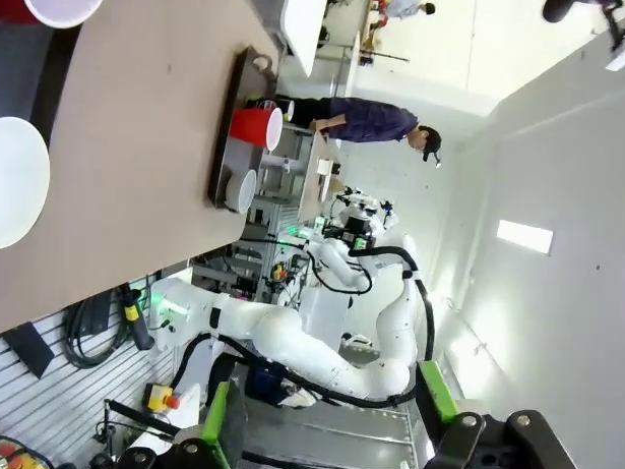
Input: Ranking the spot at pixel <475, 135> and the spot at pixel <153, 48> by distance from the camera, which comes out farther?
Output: The spot at pixel <475, 135>.
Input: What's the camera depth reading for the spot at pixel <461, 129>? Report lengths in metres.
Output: 4.77 meters.
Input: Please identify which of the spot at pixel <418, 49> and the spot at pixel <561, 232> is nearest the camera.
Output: The spot at pixel <561, 232>.
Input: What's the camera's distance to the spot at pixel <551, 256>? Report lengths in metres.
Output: 2.46 meters.
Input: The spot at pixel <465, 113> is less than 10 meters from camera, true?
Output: Yes.
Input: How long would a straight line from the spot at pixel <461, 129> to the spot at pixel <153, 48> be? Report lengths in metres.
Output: 5.00 meters.
